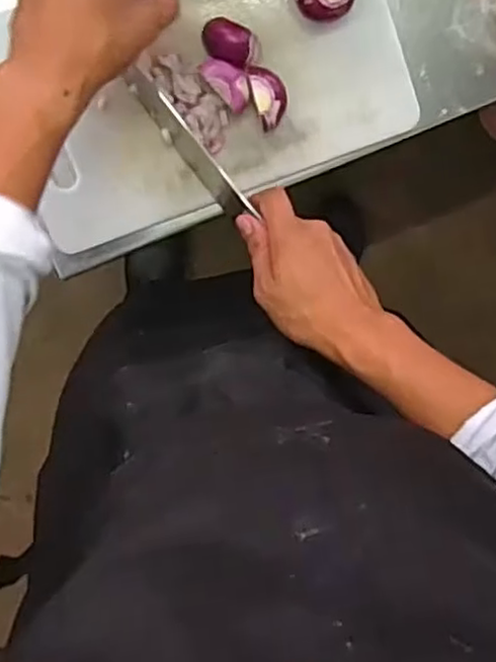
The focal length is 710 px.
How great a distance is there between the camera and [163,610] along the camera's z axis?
0.832 feet

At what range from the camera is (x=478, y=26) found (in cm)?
57.0

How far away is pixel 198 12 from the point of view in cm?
56.1

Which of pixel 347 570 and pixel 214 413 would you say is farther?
pixel 214 413

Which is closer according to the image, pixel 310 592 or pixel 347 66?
pixel 310 592

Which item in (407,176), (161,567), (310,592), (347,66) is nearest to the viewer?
(310,592)

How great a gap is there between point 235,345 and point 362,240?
843 millimetres

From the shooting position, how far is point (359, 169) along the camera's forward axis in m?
1.332

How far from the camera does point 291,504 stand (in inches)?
11.95

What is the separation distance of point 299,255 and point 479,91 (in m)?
0.234

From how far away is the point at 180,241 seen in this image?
138.9 cm

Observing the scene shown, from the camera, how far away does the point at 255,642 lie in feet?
0.766

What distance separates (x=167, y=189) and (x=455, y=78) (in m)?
0.264

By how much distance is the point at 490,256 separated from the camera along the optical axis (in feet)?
4.696

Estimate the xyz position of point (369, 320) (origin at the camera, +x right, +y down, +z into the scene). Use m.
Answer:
(0.087, -0.008, 0.506)

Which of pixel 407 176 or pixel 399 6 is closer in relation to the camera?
pixel 399 6

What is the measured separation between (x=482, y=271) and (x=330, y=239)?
100.1cm

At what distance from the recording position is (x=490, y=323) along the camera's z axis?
1.468 meters

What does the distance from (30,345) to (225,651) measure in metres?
1.232

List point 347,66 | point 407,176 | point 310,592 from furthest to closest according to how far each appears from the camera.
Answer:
point 407,176
point 347,66
point 310,592

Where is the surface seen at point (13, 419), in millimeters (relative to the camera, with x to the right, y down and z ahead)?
(-441, 164, 1387)

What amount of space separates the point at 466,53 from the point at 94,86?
32.7 centimetres

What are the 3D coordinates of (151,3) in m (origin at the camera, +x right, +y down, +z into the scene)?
(-0.064, -0.217, 0.457)
